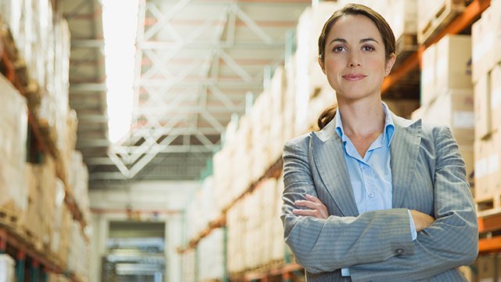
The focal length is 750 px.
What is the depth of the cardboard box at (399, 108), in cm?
580.5
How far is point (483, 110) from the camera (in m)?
3.877
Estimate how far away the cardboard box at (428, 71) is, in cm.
452.0
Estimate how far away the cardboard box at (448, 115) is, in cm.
420.7
